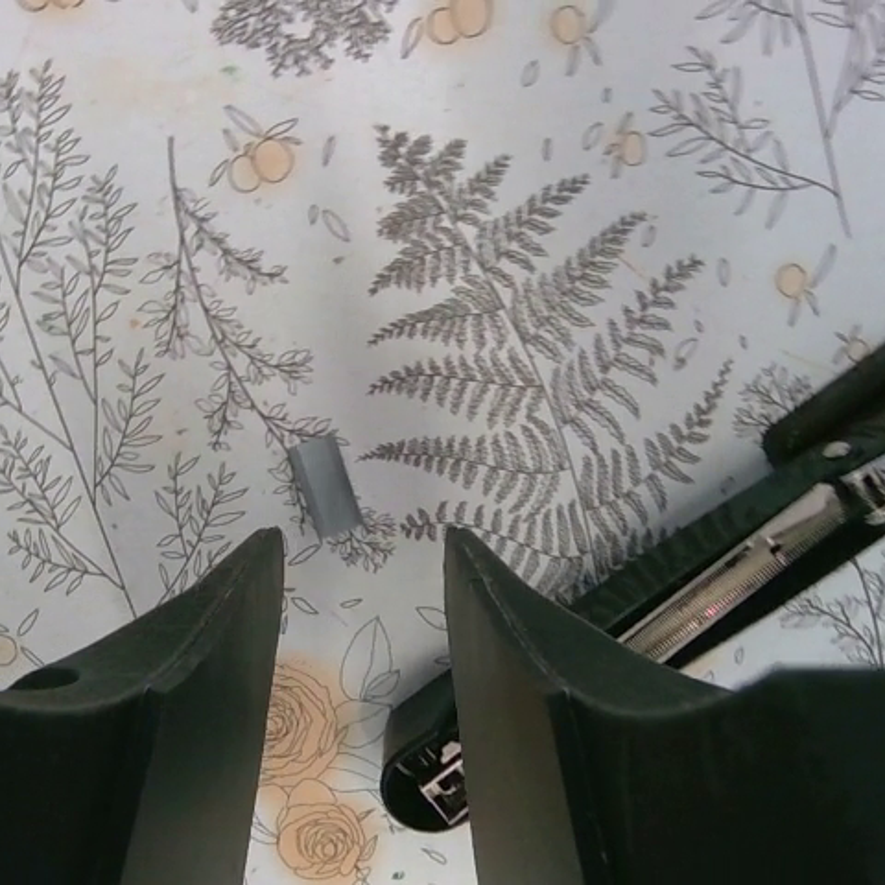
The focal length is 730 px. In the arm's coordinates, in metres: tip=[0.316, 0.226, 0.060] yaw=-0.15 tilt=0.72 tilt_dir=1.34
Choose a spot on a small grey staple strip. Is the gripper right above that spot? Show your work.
Small grey staple strip: at (318, 461)
Going straight down, the gripper lands at: (352, 494)
Gap right in the image ~ -0.009 m
Gap up in the image ~ 0.009 m
Image right, in the arm's axes = (cos(yaw), sin(yaw)) = (cos(-0.15), sin(-0.15)) = (0.989, -0.149)
Image up, in the arm's axes = (-sin(yaw), cos(yaw)) = (0.149, 0.989)
Move = gap right * image right + gap up * image up = -0.009 * (0.989, -0.149) + 0.009 * (0.149, 0.989) = (-0.008, 0.010) m
New position = tip + move = (0.316, 0.226) + (-0.008, 0.010) = (0.308, 0.236) m
Length of the move = sqrt((-0.008)**2 + 0.010**2) = 0.013 m
Lined up (within 0.02 m)? 0.013 < 0.02, so yes
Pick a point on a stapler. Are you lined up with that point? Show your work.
Stapler: at (867, 452)
Going straight down, the gripper lands at: (352, 494)
Gap right in the image ~ 0.123 m
Gap up in the image ~ 0.015 m
Image right, in the arm's axes = (cos(yaw), sin(yaw)) = (cos(-0.15), sin(-0.15)) = (0.989, -0.149)
Image up, in the arm's axes = (-sin(yaw), cos(yaw)) = (0.149, 0.989)
Move = gap right * image right + gap up * image up = 0.123 * (0.989, -0.149) + 0.015 * (0.149, 0.989) = (0.124, -0.003) m
New position = tip + move = (0.316, 0.226) + (0.124, -0.003) = (0.440, 0.223) m
Length of the move = sqrt(0.124**2 + (-0.003)**2) = 0.124 m
Lined up (within 0.02 m)? 0.124 >= 0.02, so no
